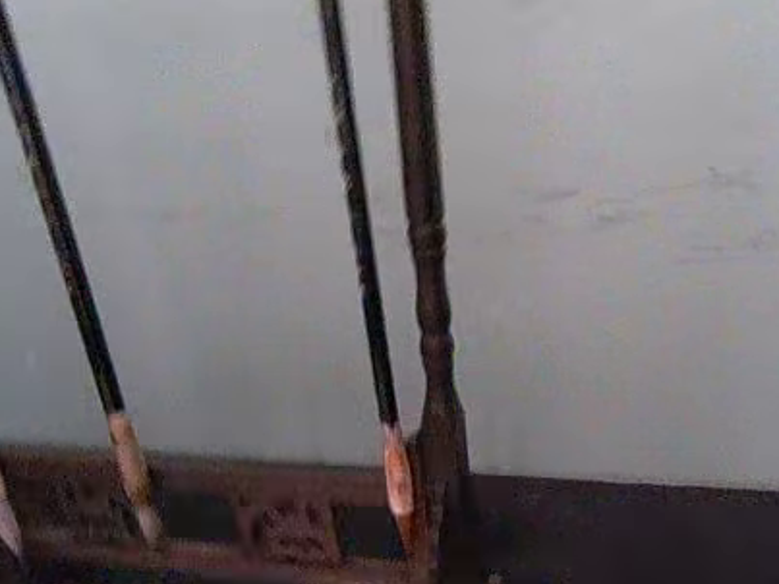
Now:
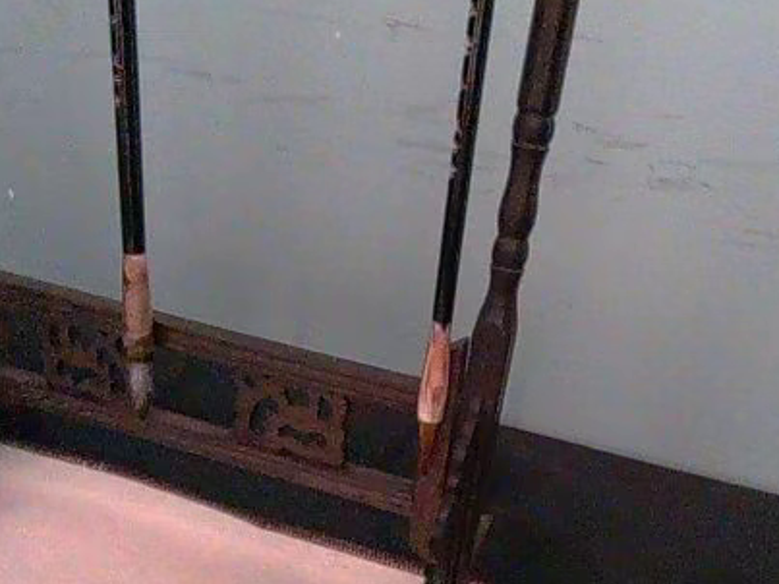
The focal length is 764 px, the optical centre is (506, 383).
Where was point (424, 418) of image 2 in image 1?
[396, 511]
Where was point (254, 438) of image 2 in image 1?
[260, 551]
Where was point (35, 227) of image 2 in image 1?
[56, 378]
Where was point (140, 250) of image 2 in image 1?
[120, 408]
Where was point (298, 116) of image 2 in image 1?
[260, 233]
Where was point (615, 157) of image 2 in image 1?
[553, 207]
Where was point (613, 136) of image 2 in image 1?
[547, 188]
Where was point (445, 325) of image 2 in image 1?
[393, 424]
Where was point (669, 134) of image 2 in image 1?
[598, 175]
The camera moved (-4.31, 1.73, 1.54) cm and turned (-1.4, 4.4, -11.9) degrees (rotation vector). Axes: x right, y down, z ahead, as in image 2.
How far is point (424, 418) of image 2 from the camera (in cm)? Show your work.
Same point in image 1: (396, 511)
Lens distortion: small
Without the rotation = (396, 511) rotated by (1.4, -4.4, 11.9) degrees = (314, 462)
Shift in x = 314 − 424 = -110 px
Pixels from centre = 314 − 506 = -192 px
Depth = (focal length × move right − pixels from centre × move ahead) / shift = (764 × (-4.31) − (-192) × 1.54) / (-110) = (-3292.84 − (-295.68)) / (-110) = -2997.16 / (-110) = 27.2 cm
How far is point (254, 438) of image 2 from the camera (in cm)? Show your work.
Same point in image 1: (260, 551)
Lens distortion: small
Without the rotation = (260, 551) rotated by (1.4, -4.4, 11.9) degrees = (167, 475)
Shift in x = 167 − 254 = -87 px
Pixels from centre = 167 − 506 = -339 px
Depth = (focal length × move right − pixels from centre × move ahead) / shift = (764 × (-4.31) − (-339) × 1.54) / (-87) = (-3292.84 − (-522.06)) / (-87) = -2770.78 / (-87) = 31.8 cm
